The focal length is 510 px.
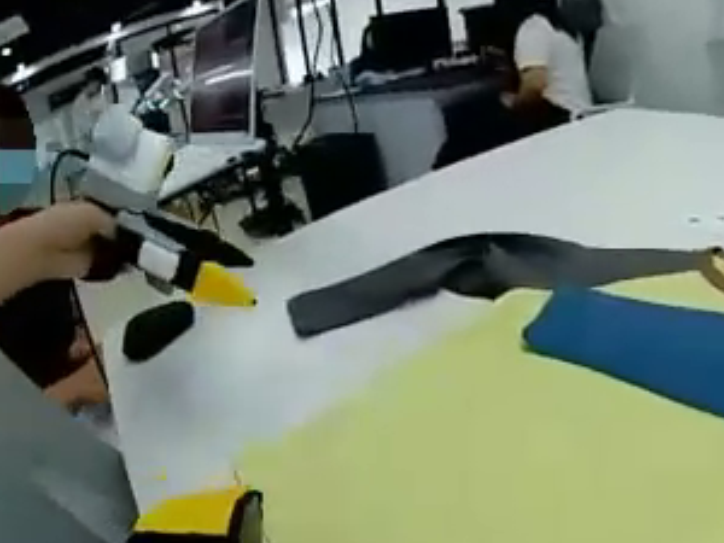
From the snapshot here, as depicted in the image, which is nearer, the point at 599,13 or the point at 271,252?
the point at 271,252

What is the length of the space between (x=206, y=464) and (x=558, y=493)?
0.807 feet

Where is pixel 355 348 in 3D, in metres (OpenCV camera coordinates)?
(-0.006, 0.064, 0.427)

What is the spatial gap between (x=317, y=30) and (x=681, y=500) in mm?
6220

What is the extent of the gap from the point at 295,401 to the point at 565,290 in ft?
0.782

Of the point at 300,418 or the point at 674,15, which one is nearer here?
the point at 300,418

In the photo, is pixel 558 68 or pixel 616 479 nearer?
pixel 616 479

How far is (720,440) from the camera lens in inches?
8.70

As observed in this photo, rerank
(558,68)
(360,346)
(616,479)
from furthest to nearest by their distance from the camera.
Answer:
(558,68) → (360,346) → (616,479)

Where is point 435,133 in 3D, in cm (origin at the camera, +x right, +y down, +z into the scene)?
(31.0, -61.6, 221.8)

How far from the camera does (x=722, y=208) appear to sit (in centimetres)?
47.4

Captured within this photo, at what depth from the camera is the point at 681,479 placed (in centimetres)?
21.2

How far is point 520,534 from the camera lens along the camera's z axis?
0.732ft

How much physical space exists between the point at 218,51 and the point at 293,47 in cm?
597.1

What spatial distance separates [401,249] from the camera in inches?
23.23

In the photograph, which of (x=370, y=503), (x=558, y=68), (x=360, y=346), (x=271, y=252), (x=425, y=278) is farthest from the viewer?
(x=558, y=68)

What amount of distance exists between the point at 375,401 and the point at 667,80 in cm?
194.0

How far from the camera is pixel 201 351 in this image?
1.649 feet

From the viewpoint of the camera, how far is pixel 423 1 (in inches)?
165.40

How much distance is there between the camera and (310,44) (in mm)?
5871

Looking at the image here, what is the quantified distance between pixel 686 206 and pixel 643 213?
59mm

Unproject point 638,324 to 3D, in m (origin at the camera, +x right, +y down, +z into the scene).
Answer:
(0.201, 0.040, 0.332)

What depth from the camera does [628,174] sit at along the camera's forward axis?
640 millimetres
